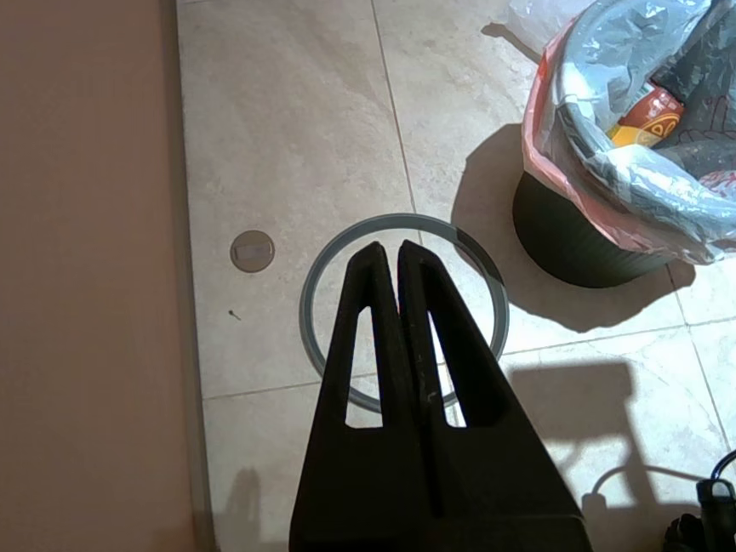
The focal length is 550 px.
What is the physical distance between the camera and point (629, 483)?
0.640 meters

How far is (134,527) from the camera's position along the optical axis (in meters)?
0.441

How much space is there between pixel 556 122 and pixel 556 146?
20 millimetres

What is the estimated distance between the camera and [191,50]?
0.820 meters

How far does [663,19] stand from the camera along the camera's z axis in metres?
0.521

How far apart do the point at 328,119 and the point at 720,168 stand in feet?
1.571

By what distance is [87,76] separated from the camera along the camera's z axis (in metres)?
0.488

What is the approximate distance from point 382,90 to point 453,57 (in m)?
0.122

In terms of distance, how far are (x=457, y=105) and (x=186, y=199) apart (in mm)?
402

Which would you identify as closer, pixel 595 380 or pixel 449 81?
pixel 595 380

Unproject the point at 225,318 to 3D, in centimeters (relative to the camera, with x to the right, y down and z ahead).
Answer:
(-18.1, 5.4, 68.7)

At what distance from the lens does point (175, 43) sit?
80.3cm

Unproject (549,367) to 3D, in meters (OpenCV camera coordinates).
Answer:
(0.217, 0.111, 0.679)

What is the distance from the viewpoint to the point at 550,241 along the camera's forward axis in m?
0.665

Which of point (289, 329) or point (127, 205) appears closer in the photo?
point (127, 205)

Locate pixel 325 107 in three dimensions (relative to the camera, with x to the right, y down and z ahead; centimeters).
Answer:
(-6.4, -24.1, 79.4)

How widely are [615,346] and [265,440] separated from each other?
44.0 centimetres

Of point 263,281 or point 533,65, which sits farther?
point 533,65

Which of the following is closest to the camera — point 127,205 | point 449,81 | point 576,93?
point 576,93

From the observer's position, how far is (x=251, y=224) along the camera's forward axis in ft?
2.386

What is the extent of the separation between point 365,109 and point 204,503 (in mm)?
558

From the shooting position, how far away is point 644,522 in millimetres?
627

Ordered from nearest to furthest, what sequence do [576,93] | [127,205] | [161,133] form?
[576,93], [127,205], [161,133]
